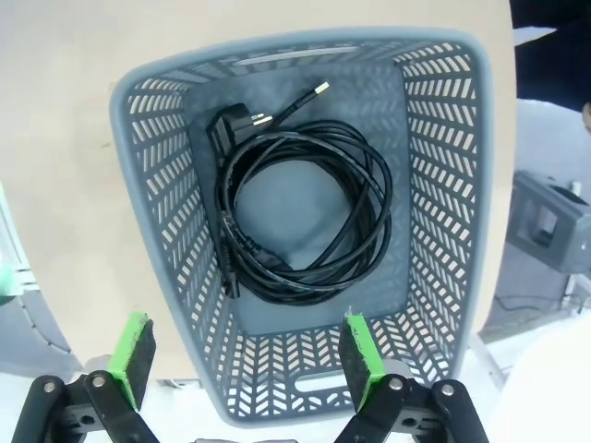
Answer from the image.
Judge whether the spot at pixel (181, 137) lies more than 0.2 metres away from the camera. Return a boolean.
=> true
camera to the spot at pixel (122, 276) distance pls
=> 0.344 metres
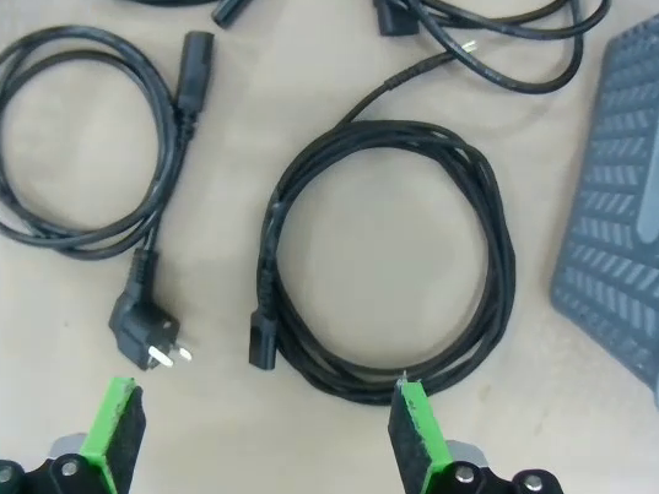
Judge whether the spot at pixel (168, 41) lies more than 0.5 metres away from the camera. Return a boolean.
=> false
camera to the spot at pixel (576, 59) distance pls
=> 0.226 metres
